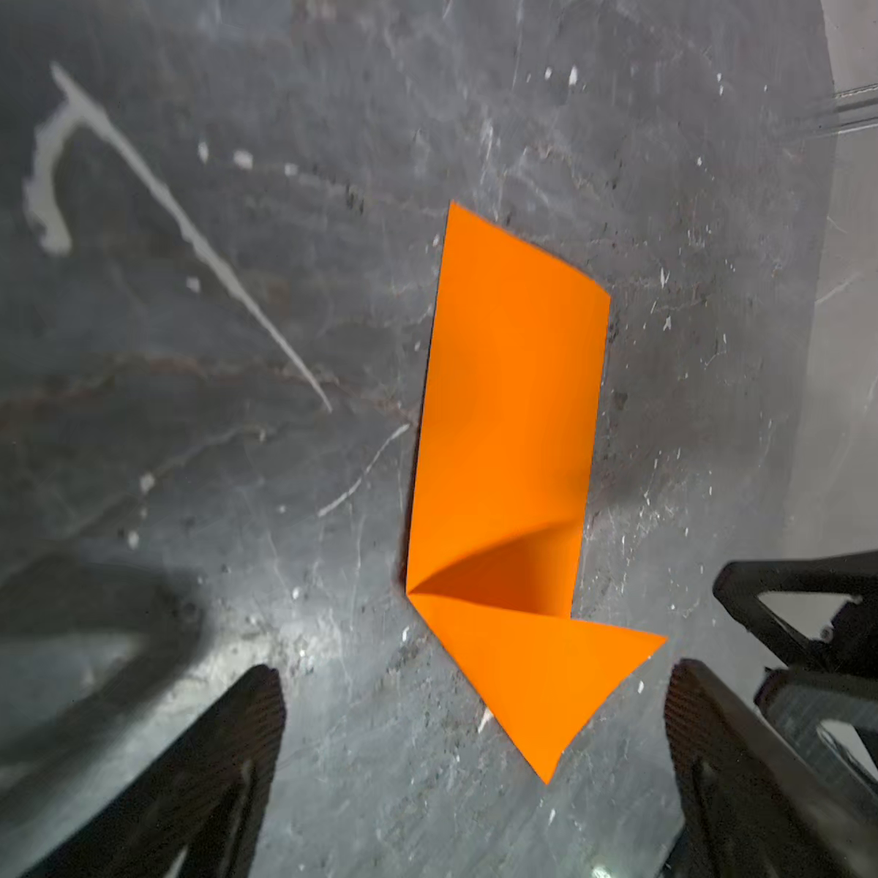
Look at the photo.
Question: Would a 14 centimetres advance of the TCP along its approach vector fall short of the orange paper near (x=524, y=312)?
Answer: No

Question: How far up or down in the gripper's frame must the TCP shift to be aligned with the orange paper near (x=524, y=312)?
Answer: 4.2 centimetres up.

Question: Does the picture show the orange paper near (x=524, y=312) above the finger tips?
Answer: Yes.

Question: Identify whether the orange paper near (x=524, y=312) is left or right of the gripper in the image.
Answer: Right.

